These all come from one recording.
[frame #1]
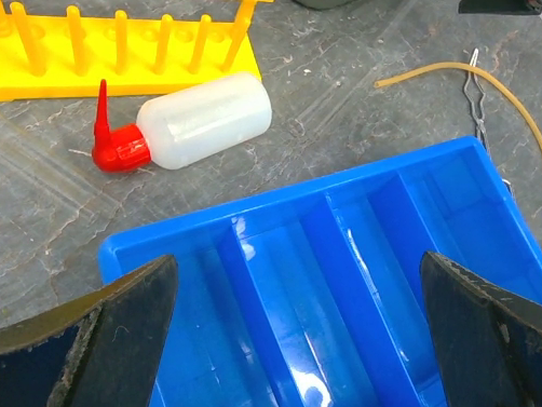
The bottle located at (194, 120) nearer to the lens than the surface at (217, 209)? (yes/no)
No.
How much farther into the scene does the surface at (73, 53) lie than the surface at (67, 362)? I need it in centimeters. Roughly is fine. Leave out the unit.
29
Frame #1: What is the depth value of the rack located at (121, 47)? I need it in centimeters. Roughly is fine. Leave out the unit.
35
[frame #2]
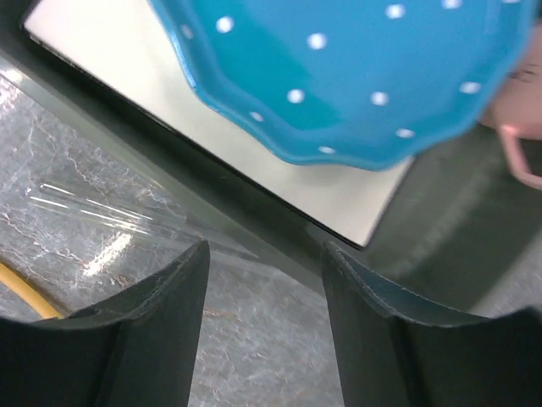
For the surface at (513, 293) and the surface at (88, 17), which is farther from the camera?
surface at (513, 293)
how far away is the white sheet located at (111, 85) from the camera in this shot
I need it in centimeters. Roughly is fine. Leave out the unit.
16
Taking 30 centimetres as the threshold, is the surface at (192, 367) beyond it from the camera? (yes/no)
No.
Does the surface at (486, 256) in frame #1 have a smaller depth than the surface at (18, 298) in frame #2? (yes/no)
No.
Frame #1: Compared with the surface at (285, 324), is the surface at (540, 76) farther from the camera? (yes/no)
Yes.
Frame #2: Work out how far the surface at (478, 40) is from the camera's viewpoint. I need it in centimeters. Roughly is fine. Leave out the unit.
18
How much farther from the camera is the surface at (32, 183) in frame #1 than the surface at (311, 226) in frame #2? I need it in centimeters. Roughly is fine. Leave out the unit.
13
